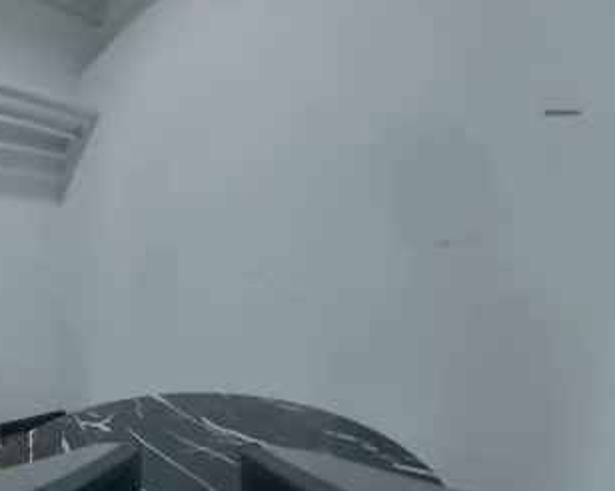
Query: From where this photo was taken, how far away is the spot at 188,150?
Result: 107.5 cm.
Query: From where this photo was taken, how far away is the spot at 78,310?
Result: 134.2 cm.
Query: From where this photo was taken, how far away is the spot at 386,78?
Result: 80.1 cm.
Query: From where this photo was taken, how far away is the spot at 288,306?
Result: 83.6 cm.
Query: From where this photo was taken, how far away is the spot at 110,166?
Result: 132.6 cm.
Query: From where this photo was taken, how far away is the spot at 2,184?
Result: 123.3 cm.
Query: If you measured straight from the spot at 2,184 to the spot at 78,310 with a ruler, what would you get?
Result: 98.1 cm.
